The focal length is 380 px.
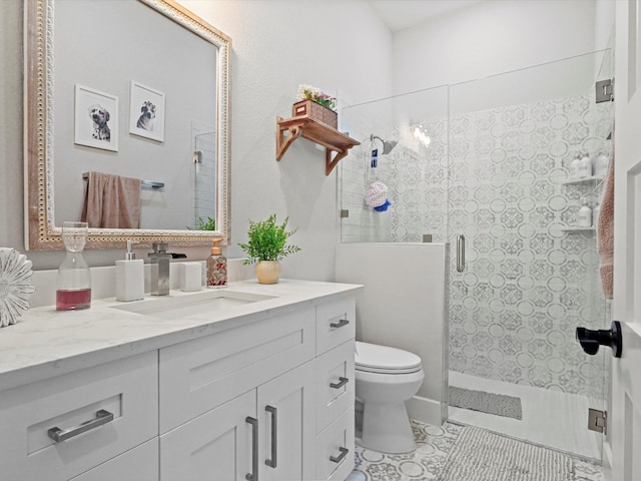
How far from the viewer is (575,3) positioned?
2711mm

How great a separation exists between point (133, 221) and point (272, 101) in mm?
1000

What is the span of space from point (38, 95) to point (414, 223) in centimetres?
193

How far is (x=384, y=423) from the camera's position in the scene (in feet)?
6.28

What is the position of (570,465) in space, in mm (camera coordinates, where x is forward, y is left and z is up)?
(1780, -1179, -1061)

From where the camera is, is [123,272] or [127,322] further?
[123,272]

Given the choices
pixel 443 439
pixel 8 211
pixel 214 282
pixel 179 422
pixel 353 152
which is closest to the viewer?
pixel 179 422

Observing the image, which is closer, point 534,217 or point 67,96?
point 67,96

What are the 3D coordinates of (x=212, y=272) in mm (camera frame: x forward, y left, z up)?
(1536, 438, -128)

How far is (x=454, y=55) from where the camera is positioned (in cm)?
319

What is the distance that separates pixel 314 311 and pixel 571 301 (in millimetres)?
1749

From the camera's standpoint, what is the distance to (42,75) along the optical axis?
1.08 metres

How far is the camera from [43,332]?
2.61ft

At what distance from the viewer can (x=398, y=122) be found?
2520 mm

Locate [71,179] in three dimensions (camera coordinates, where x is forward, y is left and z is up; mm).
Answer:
(1161, 766, 186)

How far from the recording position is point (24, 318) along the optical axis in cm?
93

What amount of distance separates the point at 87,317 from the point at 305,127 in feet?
4.61

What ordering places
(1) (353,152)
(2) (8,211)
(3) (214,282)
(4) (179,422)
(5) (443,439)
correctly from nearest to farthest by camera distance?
(4) (179,422) → (2) (8,211) → (3) (214,282) → (5) (443,439) → (1) (353,152)

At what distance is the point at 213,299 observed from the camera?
4.75 ft

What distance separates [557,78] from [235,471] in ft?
8.60

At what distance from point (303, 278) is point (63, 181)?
4.35 ft

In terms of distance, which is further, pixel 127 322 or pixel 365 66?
pixel 365 66

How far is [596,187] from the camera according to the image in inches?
84.2
